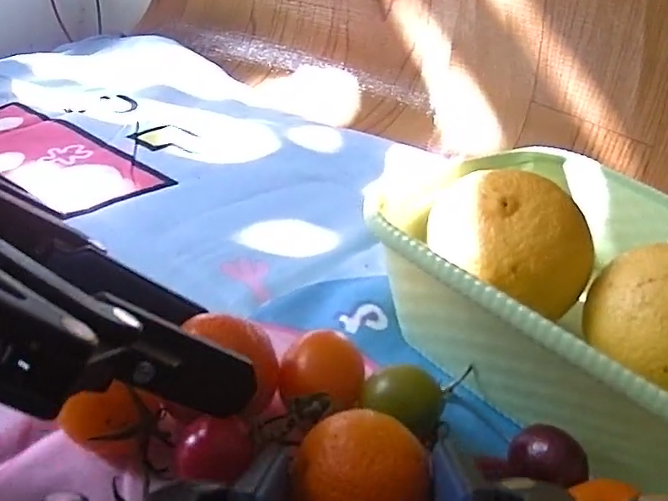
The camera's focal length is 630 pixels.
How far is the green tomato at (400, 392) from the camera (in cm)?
20.2
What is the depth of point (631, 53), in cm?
34.3
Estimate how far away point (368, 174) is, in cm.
37.6
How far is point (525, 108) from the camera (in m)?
0.41
